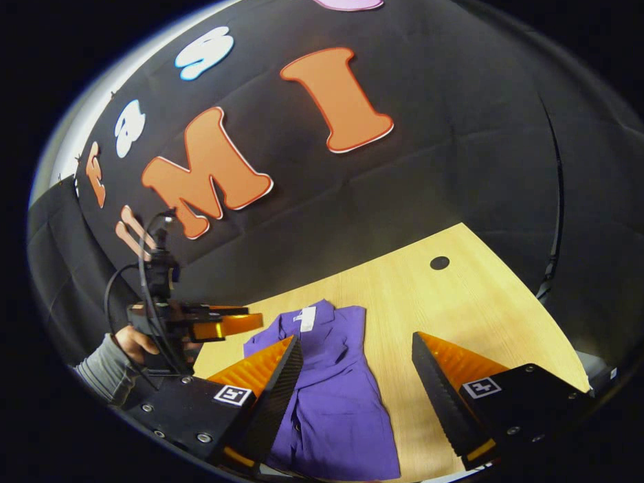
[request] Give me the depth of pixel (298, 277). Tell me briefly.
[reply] The camera sees pixel (298, 277) at a depth of 77.8 centimeters.
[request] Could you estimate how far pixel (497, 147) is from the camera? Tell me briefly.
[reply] In this image, the depth of pixel (497, 147) is roughly 40.7 centimeters.
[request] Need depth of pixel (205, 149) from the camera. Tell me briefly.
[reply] From the lens, pixel (205, 149) is about 45.2 centimeters away.
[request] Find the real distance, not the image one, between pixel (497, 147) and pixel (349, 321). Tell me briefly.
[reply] Between pixel (497, 147) and pixel (349, 321), the distance is 67.3 centimeters.
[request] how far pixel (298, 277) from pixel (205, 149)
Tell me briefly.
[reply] The segment joining pixel (298, 277) and pixel (205, 149) has a length of 55.9 centimeters.
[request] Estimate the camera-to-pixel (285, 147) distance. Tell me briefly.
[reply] Relative to the camera, pixel (285, 147) sits at a depth of 46.2 centimeters.
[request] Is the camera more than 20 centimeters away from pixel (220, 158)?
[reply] yes
